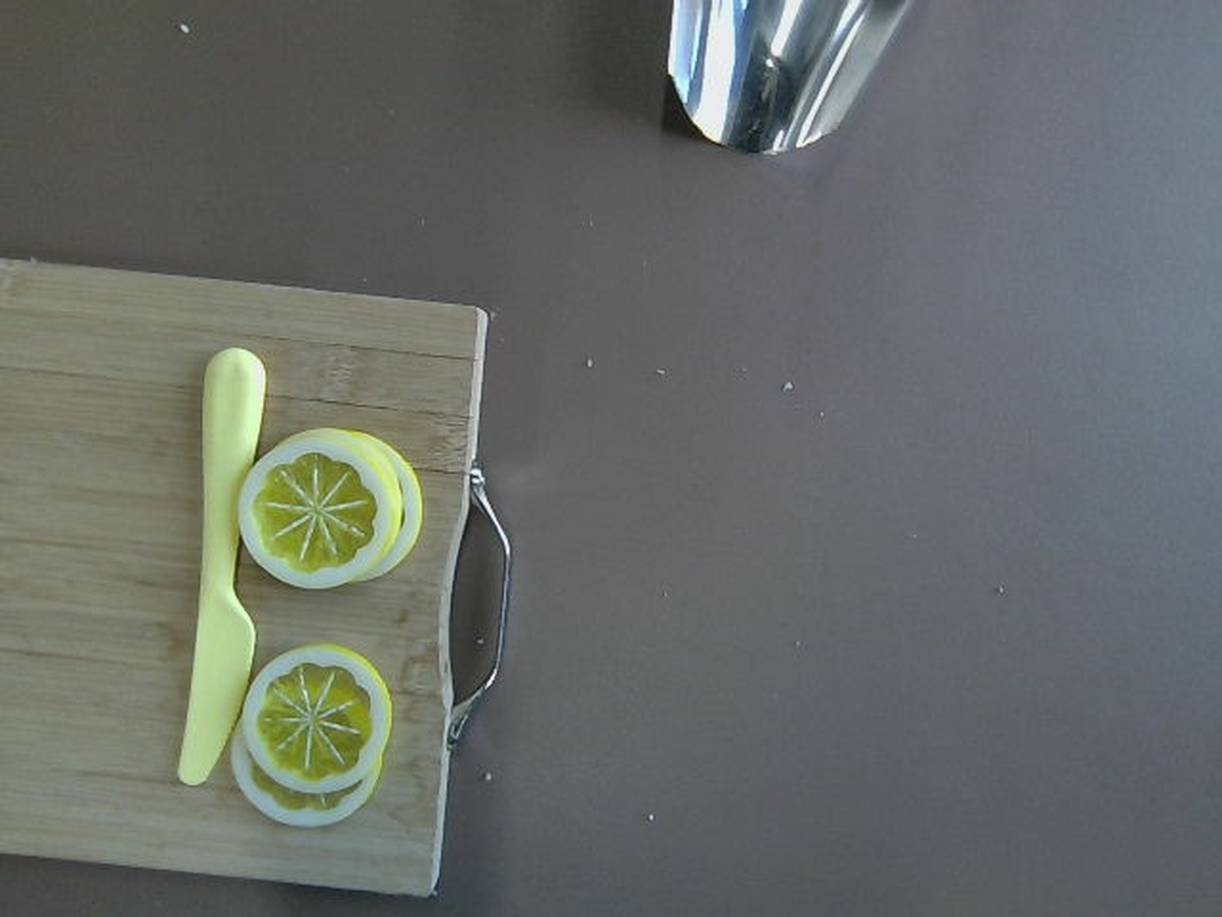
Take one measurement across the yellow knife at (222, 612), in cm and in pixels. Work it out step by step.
Real size ≈ 16.6 cm
Endpoints: (212, 766), (240, 349)
Size in the image = sqrt((240 - 212)^2 + (766 - 349)^2) = 418 px
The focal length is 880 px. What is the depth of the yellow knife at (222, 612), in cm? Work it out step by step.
Depth = focal length * real size / size in the image = 880 * 16.6 / 418 = 34.9 cm
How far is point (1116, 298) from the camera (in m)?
0.35
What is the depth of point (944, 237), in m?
0.35
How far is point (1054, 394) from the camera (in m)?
0.36
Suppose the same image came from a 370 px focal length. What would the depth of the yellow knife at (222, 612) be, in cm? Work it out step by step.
Depth = focal length * real size / size in the image = 370 * 16.6 / 418 = 14.7 cm
